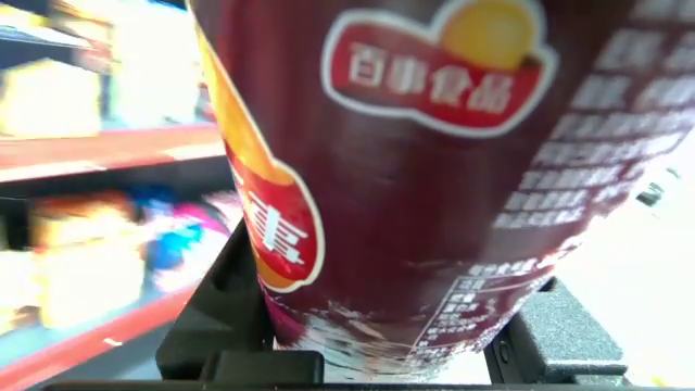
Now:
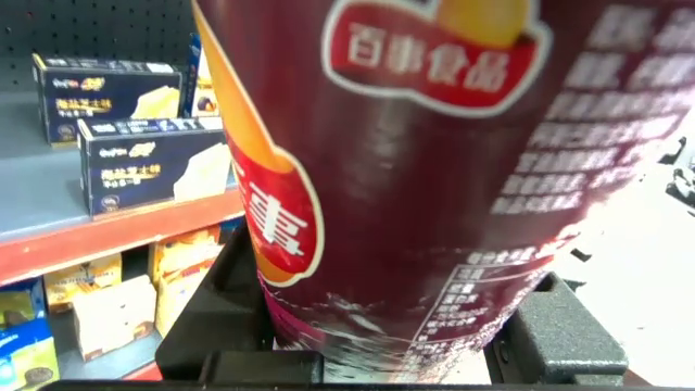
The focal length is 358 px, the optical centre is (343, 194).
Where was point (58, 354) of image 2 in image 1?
out of view
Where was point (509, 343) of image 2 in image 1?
on the gripper
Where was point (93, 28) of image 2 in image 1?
out of view
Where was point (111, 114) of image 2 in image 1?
out of view
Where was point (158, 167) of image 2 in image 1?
out of view
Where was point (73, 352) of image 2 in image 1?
out of view
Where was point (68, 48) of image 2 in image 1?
out of view
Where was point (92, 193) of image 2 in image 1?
out of view
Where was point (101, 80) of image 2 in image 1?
out of view
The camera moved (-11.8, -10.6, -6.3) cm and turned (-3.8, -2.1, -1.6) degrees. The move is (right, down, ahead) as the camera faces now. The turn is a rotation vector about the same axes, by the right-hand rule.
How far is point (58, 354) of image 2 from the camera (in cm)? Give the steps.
Match in image 1: out of view, so can't triangulate
Estimated depth ~ 60.2 cm
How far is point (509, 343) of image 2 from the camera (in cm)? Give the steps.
Match in image 1: it moves with the camera, so can't triangulate
Estimated depth ~ 8.1 cm
